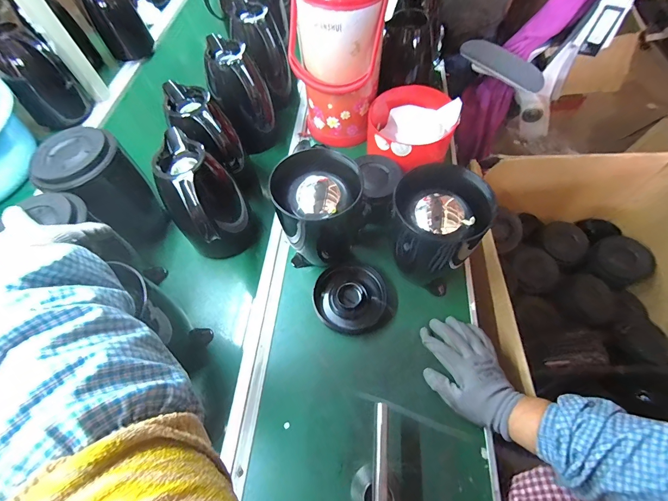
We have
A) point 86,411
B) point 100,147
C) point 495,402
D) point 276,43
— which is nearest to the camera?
point 86,411

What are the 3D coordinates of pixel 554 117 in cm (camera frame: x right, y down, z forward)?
(128.3, -77.7, 181.6)

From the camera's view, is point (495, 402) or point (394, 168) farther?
point (394, 168)

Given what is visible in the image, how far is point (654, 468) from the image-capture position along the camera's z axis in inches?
11.27

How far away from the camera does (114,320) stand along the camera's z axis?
0.823 ft

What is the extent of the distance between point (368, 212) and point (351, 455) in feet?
1.222

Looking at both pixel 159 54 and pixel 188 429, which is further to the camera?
pixel 159 54

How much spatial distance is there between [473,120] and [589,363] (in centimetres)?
79.0

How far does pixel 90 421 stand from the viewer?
0.181 meters

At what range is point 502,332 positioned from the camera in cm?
55.1

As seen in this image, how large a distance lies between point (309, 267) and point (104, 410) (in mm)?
398

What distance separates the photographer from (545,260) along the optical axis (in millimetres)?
829

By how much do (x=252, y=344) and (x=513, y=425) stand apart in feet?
1.264

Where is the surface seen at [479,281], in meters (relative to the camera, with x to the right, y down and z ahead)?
(0.286, 0.062, 0.613)

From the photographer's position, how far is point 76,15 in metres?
0.968

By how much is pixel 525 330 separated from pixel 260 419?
2.194 ft

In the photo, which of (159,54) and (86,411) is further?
(159,54)

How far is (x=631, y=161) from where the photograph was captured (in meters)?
0.732

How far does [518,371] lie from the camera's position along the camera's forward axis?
0.500 m

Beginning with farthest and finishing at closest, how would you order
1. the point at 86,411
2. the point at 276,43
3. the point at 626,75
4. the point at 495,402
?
the point at 626,75 > the point at 276,43 > the point at 495,402 > the point at 86,411

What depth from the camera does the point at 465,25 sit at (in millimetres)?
1005

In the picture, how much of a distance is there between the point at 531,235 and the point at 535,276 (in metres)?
0.130

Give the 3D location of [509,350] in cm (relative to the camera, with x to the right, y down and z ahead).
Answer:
(29.8, 17.0, 52.9)
